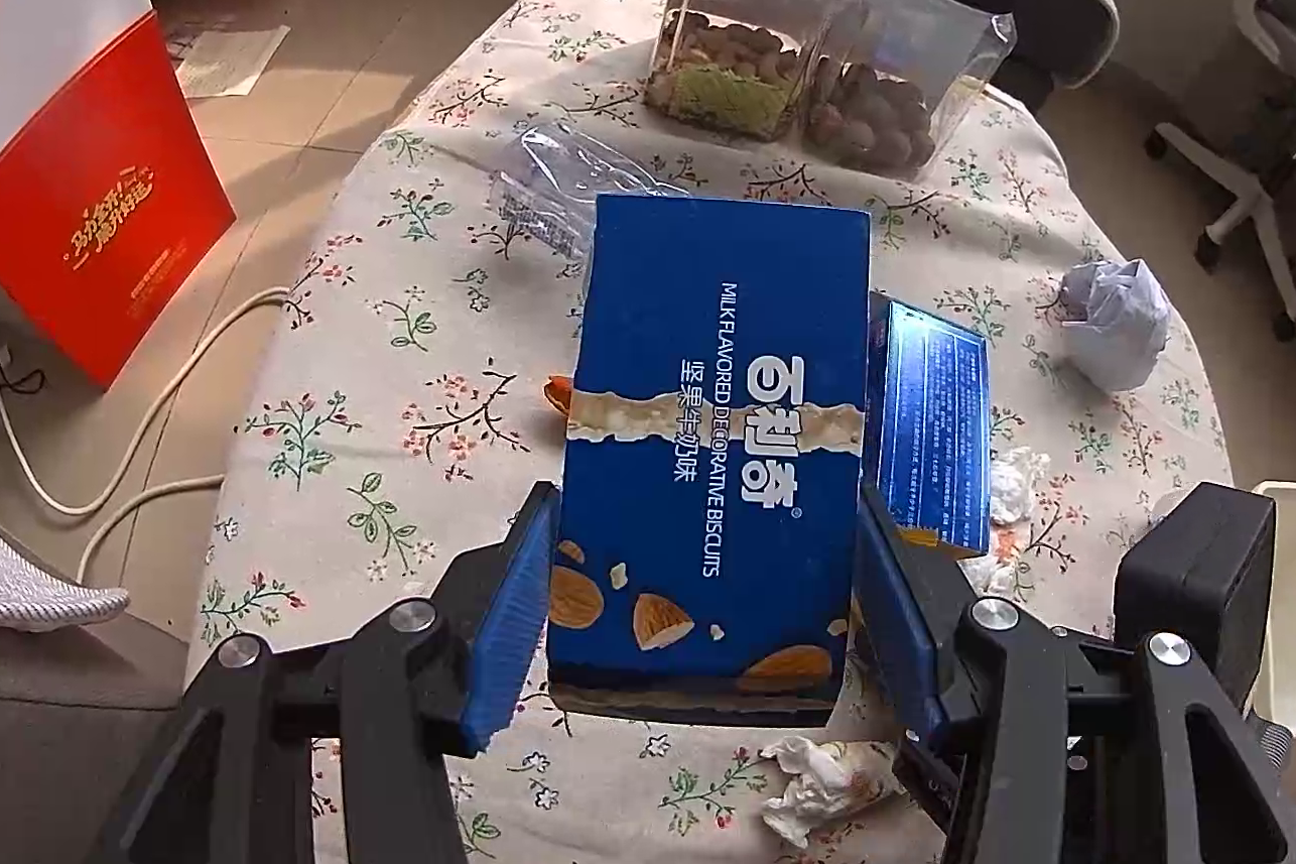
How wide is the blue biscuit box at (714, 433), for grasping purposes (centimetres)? 5.2 cm
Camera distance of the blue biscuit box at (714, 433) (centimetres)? 10.8 cm
